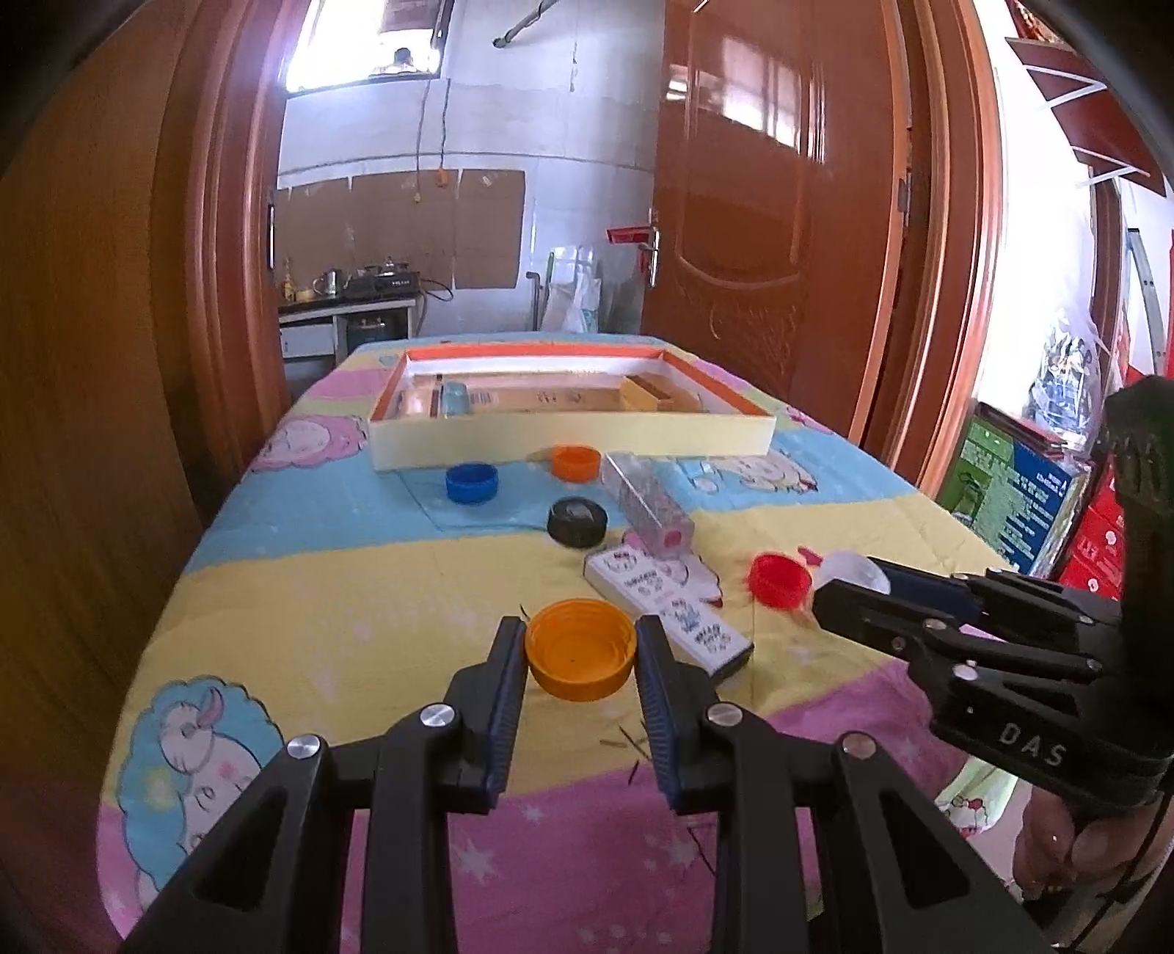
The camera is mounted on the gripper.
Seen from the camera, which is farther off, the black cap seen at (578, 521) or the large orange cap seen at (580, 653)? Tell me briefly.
Farther: the black cap
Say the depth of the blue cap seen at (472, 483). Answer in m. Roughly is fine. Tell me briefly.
The blue cap seen at (472, 483) sits about 0.26 m away.
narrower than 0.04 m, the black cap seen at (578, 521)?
Yes.
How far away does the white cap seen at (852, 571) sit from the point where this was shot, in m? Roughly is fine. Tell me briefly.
Depth: 0.15 m.
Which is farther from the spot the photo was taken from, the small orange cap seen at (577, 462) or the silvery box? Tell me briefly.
It's the small orange cap.
